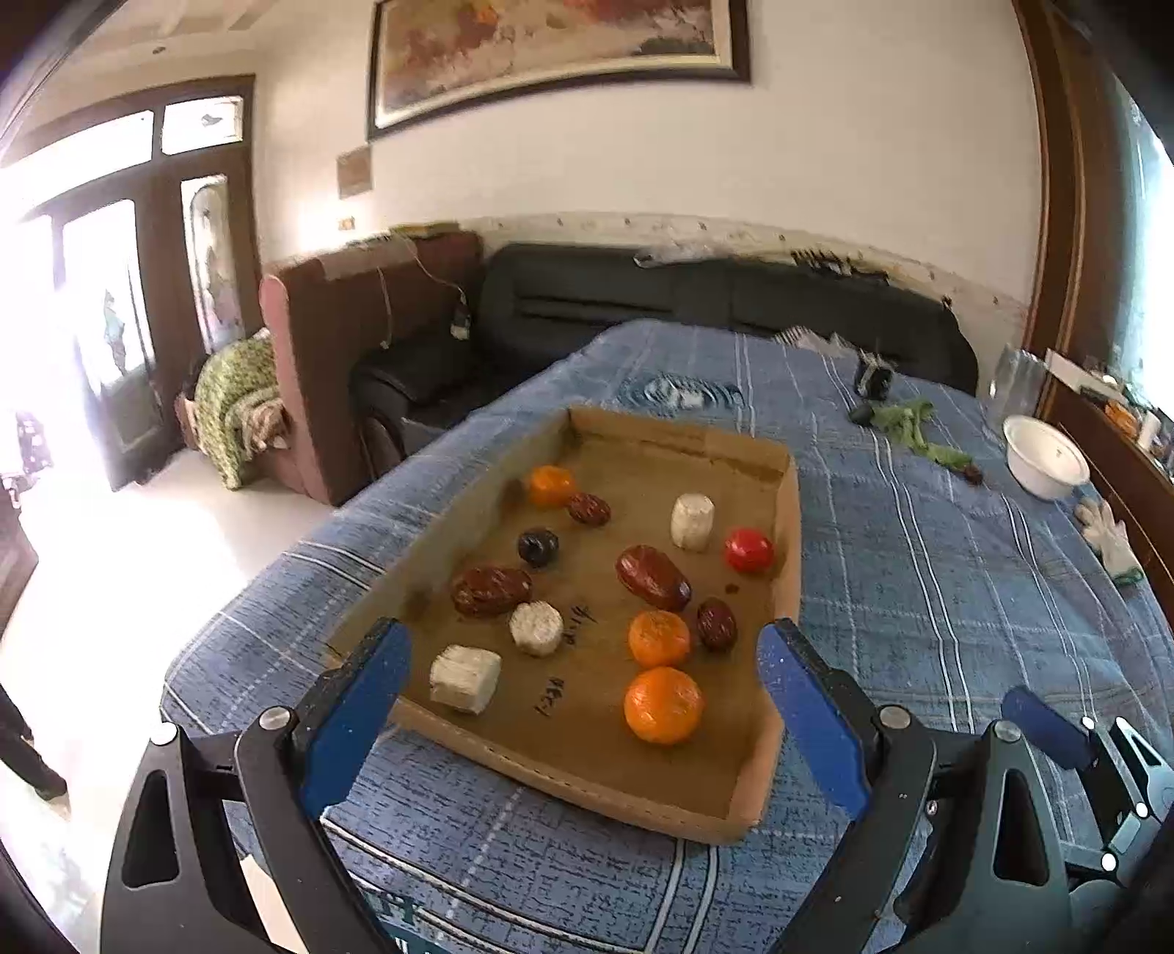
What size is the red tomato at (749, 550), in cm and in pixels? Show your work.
Physical size: about 2.8 cm
Edges: (749, 528), (749, 573)
Size in pixels = 573 - 528 = 45 px
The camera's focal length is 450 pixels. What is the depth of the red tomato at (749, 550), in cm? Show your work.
Depth = focal length * physical size / size in pixels = 450 * 2.8 / 45 = 28.0 cm
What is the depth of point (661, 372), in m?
0.587
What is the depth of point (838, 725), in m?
0.067
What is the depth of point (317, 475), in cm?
144.6
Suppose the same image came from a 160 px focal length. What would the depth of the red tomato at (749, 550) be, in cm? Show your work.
Depth = focal length * physical size / size in pixels = 160 * 2.8 / 45 = 10.0 cm
